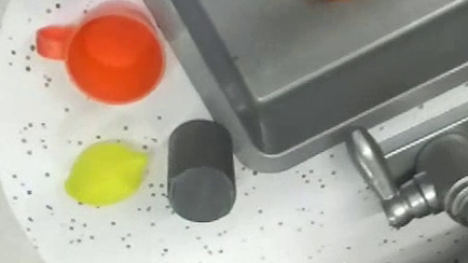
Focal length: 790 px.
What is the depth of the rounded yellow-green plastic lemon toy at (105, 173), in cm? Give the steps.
Actual size ~ 4.7 cm
Endpoints: (71, 166), (141, 182)
Size in the image = sqrt((141 - 71)**2 + (182 - 166)**2) = 72 px
Distance from the camera = focal length * actual size / size in the image = 790 * 4.7 / 72 = 51.6 cm
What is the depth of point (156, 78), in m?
0.470
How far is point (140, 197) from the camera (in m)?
0.553
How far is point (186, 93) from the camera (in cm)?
51.7
